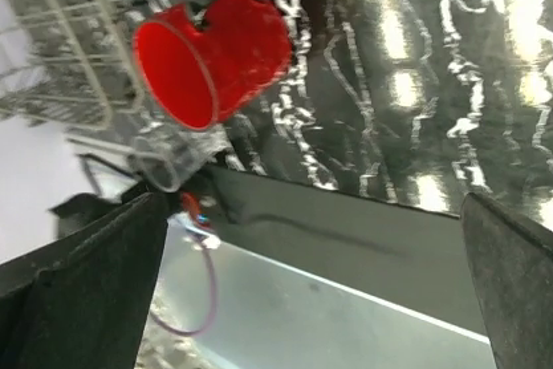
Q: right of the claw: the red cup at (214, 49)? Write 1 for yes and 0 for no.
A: 0
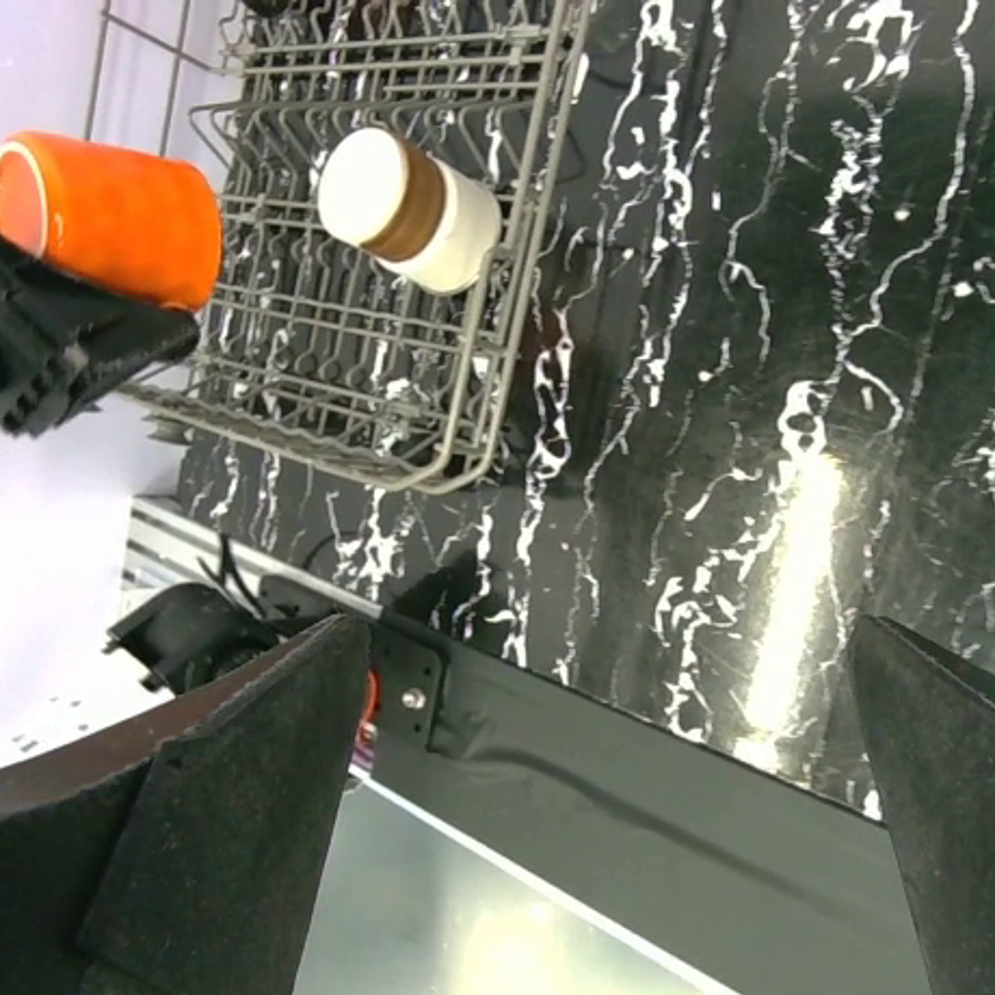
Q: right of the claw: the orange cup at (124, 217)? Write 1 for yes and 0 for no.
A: 0
